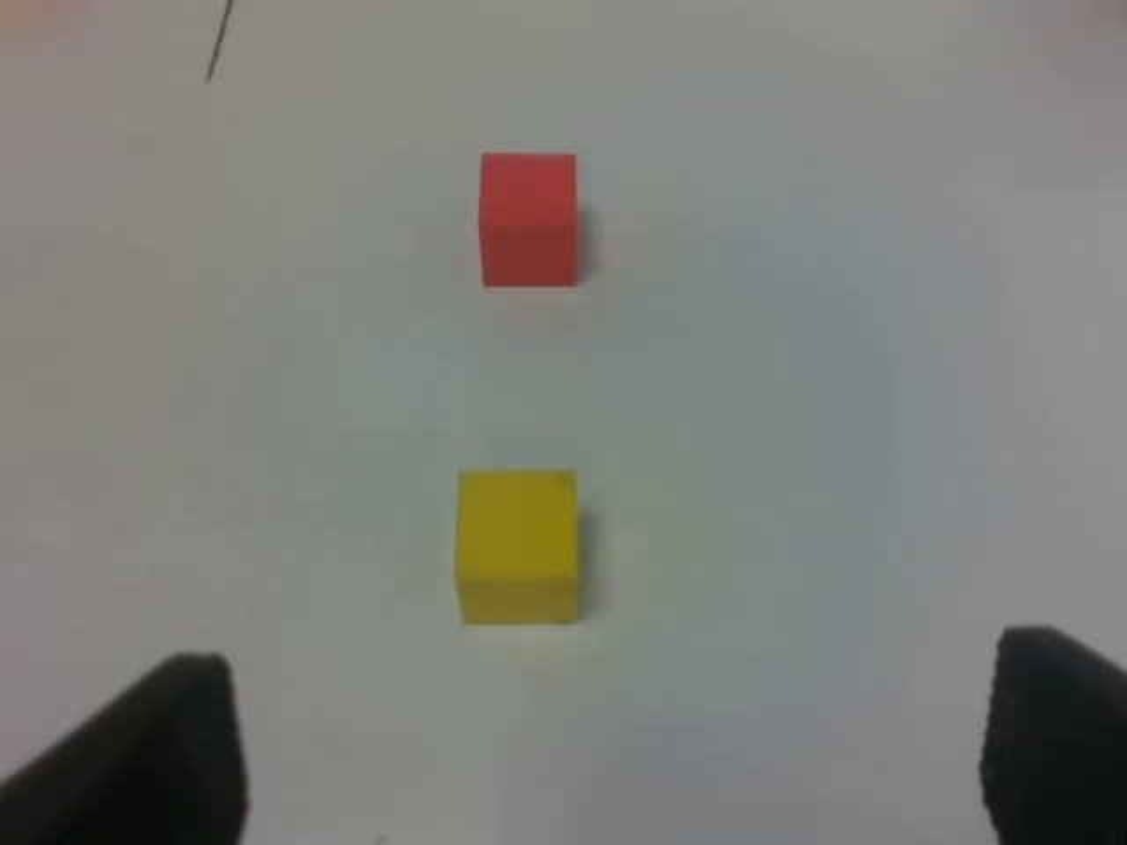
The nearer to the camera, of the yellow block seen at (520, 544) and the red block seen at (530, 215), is the yellow block.
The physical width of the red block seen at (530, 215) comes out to four centimetres.
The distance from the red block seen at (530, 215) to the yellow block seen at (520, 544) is fifteen centimetres.
